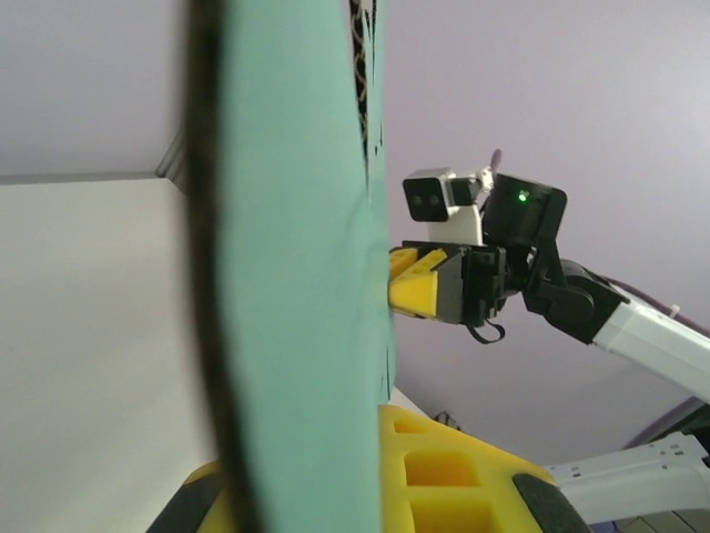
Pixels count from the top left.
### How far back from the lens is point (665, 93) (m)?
0.649

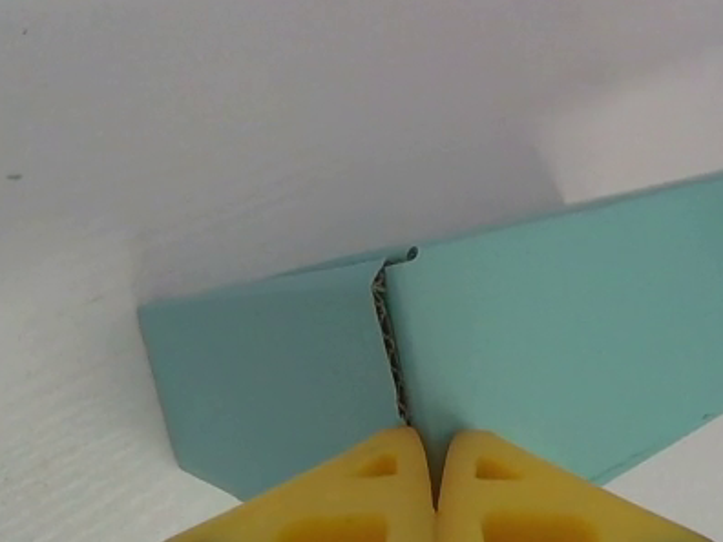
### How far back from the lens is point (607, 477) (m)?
0.113

